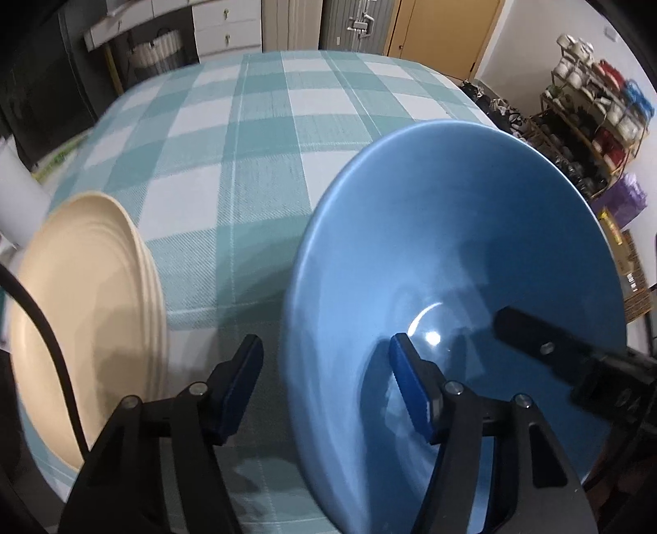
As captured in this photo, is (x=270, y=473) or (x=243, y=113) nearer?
(x=270, y=473)

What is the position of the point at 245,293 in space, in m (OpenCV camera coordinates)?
(-0.054, 0.014, 0.160)

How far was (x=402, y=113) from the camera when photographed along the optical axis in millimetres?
270

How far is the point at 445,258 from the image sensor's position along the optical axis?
0.129 m

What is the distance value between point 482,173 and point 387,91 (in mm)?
298

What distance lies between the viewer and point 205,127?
230mm

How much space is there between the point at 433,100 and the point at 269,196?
32.6cm

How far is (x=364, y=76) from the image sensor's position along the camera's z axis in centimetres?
31.5

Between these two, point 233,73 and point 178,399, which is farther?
point 233,73

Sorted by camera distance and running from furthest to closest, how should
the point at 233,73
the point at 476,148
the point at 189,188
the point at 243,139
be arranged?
the point at 233,73 > the point at 243,139 > the point at 189,188 > the point at 476,148

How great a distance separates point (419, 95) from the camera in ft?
1.010

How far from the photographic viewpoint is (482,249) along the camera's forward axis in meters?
0.126

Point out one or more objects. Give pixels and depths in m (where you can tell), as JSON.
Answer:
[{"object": "teal checked tablecloth", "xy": [267, 144], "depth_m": 0.220}, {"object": "black cable", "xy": [53, 349]}, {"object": "blue bowl", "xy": [452, 226], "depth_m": 0.120}, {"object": "cluttered shelf", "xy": [596, 123]}]

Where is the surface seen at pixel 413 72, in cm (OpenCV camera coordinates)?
(17.3, -40.0, 36.1)

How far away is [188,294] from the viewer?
0.509 feet

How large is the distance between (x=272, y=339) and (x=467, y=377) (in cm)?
12.4

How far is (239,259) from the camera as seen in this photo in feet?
0.554

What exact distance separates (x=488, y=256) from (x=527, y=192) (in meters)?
0.045
